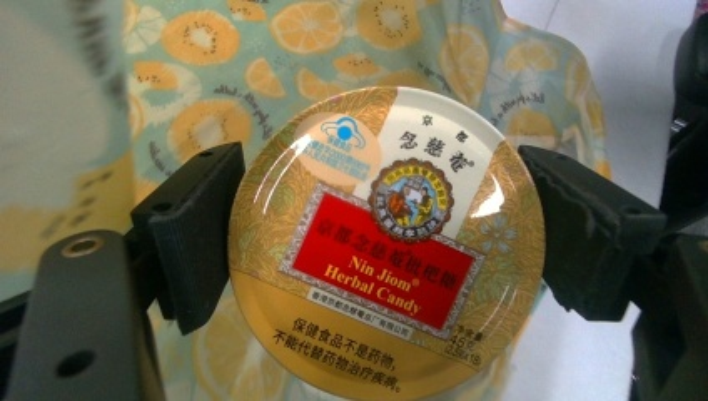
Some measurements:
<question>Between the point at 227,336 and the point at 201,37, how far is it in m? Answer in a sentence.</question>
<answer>From the point at 201,37 to the point at 227,336 it is 0.189 m.</answer>
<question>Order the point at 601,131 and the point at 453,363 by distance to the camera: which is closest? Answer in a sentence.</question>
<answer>Of the two, the point at 601,131 and the point at 453,363, the one nearest the camera is the point at 453,363.</answer>
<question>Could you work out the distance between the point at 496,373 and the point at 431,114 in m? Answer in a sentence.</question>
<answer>The direct distance between the point at 496,373 and the point at 431,114 works out to 0.158 m.</answer>
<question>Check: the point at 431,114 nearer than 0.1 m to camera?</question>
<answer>yes</answer>
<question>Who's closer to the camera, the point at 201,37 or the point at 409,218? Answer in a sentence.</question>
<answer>Of the point at 201,37 and the point at 409,218, the shallower in depth is the point at 409,218.</answer>
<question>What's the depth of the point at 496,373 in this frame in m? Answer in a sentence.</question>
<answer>The point at 496,373 appears at a camera distance of 0.179 m.</answer>
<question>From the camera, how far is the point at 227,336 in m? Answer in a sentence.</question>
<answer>Seen from the camera, the point at 227,336 lies at a depth of 0.160 m.</answer>
